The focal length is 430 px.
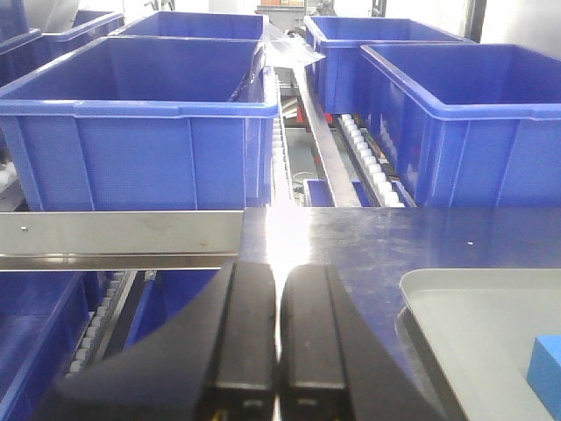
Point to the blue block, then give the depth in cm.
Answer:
(545, 365), 24.9 cm

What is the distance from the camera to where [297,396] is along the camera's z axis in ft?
0.24

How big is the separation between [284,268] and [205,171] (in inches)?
7.49

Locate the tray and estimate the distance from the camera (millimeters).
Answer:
[472, 324], 332 millimeters

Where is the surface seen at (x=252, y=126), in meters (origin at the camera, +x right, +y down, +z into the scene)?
(-0.021, -0.078, 0.525)

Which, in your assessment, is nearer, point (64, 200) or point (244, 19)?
point (64, 200)

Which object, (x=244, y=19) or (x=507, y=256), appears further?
(x=244, y=19)

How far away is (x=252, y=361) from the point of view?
77 millimetres

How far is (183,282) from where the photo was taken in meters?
1.18

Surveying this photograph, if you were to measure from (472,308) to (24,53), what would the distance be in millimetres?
891

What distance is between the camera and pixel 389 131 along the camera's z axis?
75.2 cm

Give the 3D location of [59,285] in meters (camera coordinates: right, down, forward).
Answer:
(-0.541, 0.242, 1.117)

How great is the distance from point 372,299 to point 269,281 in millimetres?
303

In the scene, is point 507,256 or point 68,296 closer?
point 507,256

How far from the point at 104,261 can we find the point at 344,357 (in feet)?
1.94

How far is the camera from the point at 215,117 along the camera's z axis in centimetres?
51.6

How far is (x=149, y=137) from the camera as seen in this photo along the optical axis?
0.53m

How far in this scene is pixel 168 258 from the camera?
0.61 m

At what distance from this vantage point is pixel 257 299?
0.10 m
